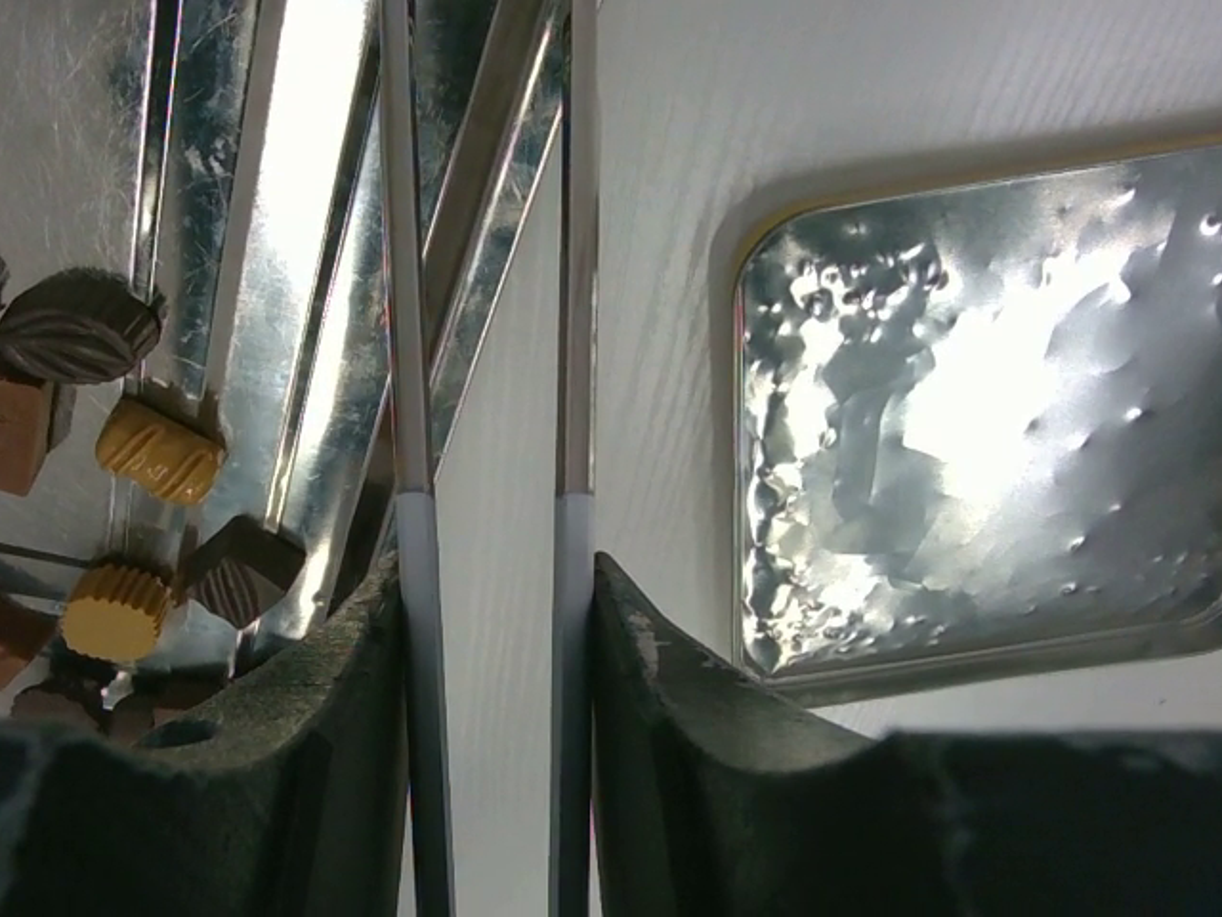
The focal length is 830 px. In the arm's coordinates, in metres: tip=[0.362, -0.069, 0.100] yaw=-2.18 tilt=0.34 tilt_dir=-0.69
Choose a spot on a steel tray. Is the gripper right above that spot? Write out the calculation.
Steel tray: pixel (1024, 363)
Spot straight below the gripper: (493, 358)
Gap right in the image ~ 0.150 m
Gap up in the image ~ -0.003 m
Image right, in the arm's axes = (cos(yaw), sin(yaw)) = (cos(-2.18), sin(-2.18)) = (-0.572, -0.820)
Image up, in the arm's axes = (-sin(yaw), cos(yaw)) = (0.820, -0.572)
Move = gap right * image right + gap up * image up = 0.150 * (-0.572, -0.820) + (-0.003) * (0.820, -0.572) = (-0.088, -0.121) m
Goal = tip + move = (0.362, -0.069) + (-0.088, -0.121) = (0.274, -0.190) m
Distance to move = sqrt((-0.088)**2 + (-0.121)**2) = 0.150 m
Lined up (within 0.02 m)? 0.150 >= 0.02, so no
